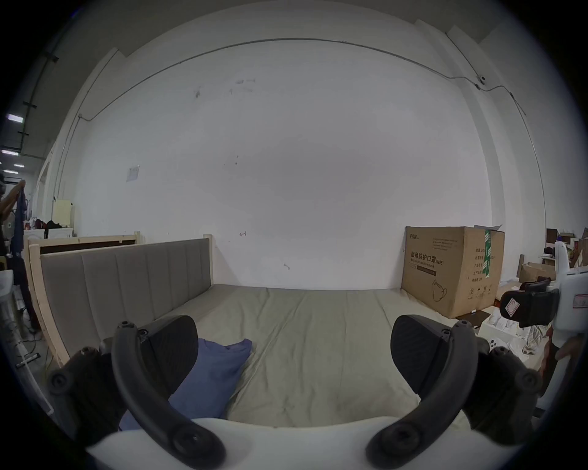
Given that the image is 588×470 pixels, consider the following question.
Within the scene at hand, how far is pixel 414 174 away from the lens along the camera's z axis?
1171mm

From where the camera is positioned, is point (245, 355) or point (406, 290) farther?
point (406, 290)

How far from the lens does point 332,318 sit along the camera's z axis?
2.585 ft

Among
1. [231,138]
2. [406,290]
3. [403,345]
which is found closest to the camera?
[403,345]

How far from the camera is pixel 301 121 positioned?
119.7 cm

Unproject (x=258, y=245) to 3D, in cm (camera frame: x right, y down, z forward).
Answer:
(-25.5, 7.4, 124.3)

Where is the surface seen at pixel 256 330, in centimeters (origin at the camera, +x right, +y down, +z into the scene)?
(-15.7, 40.1, 65.2)

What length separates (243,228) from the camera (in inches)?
48.90

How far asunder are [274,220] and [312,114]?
0.92m

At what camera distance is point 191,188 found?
49.08 inches

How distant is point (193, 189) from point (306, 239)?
3.291ft

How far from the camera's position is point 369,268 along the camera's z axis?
4.004 feet

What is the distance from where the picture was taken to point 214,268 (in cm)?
125.8

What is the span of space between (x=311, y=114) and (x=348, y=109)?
323mm

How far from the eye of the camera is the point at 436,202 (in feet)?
3.83

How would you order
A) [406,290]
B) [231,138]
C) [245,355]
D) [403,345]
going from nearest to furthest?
1. [403,345]
2. [245,355]
3. [406,290]
4. [231,138]

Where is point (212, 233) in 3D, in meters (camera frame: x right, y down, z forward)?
(-0.631, -0.013, 1.251)

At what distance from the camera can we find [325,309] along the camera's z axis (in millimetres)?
891

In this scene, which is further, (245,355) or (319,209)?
(319,209)

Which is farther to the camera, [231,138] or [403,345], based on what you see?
[231,138]

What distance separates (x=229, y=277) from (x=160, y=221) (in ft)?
2.74

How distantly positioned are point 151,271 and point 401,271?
1.63 meters

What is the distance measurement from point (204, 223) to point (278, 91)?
4.277 feet
